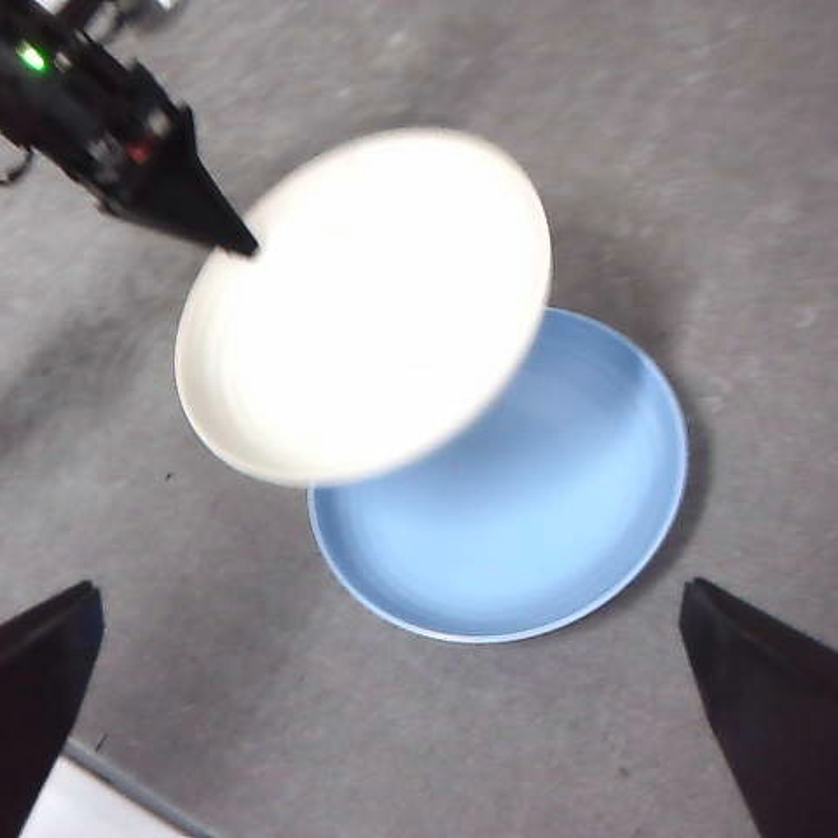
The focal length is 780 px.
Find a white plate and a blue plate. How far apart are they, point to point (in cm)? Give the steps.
White plate: pixel (364, 306), depth: about 39.5 cm
Blue plate: pixel (535, 507), depth: about 41.8 cm
Offset in the image plane: about 13.7 cm
Depth offset = 41.8 - 39.5 = 2.3 cm
Total distance = sqrt(offset in the image plane^2 + depth offset^2) = sqrt(13.7^2 + 2.3^2) = 13.9 cm
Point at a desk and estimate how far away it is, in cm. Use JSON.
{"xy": [796, 262], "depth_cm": 44.9}
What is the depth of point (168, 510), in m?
0.487
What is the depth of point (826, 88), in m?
0.508
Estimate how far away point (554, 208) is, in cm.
52.5
